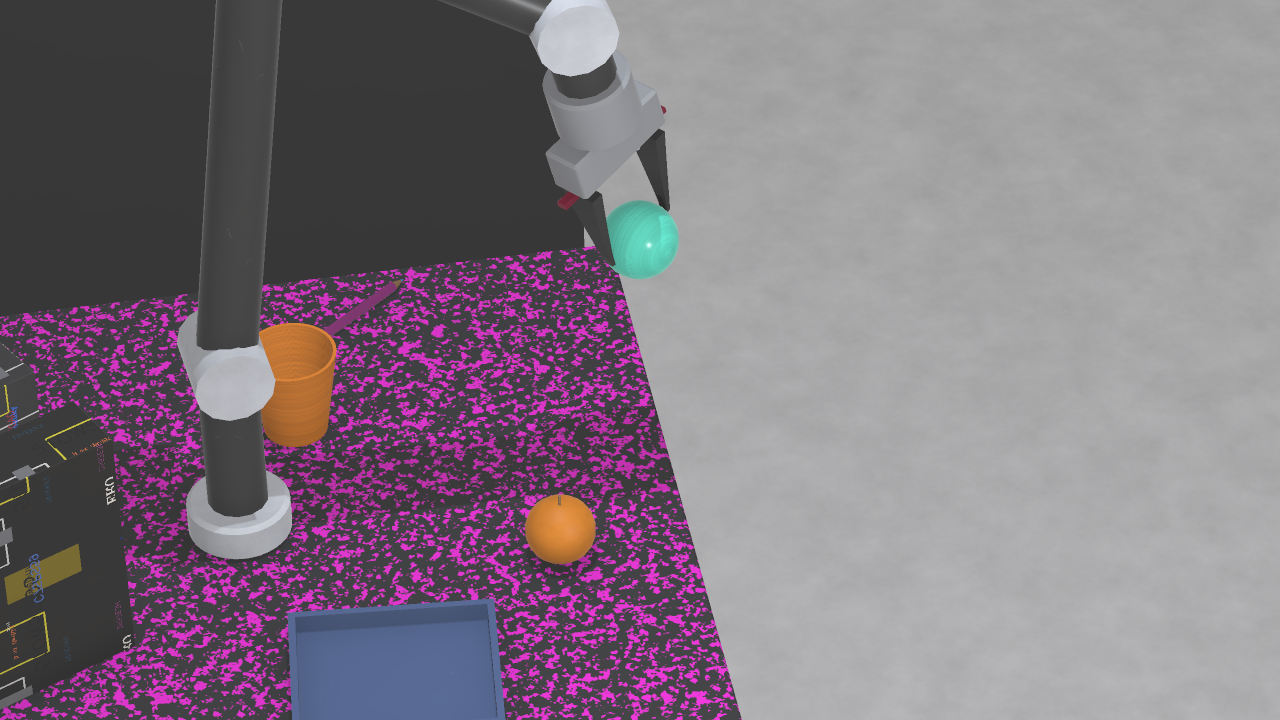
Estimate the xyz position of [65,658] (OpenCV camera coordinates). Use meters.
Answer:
(-0.473, 0.246, 3.908)

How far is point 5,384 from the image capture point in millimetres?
3905

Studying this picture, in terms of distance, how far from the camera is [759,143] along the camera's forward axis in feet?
18.573

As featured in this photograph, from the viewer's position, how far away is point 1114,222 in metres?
5.534

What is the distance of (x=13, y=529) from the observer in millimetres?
3793

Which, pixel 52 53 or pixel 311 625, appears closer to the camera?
pixel 311 625

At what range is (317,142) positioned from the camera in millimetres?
4521

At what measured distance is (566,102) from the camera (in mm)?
3830

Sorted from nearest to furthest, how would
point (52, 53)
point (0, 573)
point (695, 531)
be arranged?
point (0, 573), point (52, 53), point (695, 531)

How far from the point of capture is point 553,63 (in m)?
3.773

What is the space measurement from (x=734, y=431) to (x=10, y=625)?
153.9cm

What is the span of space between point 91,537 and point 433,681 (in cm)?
30.6

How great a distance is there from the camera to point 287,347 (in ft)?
13.624

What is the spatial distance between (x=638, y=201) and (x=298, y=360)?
37.1 centimetres

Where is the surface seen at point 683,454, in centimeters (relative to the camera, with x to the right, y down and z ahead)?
(4.8, 10.4, 522.4)

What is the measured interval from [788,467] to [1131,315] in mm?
473

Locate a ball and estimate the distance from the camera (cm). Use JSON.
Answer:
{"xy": [642, 239], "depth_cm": 396.0}

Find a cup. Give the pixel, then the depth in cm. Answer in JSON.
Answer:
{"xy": [298, 383], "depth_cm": 408.6}

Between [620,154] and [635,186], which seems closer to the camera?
[620,154]
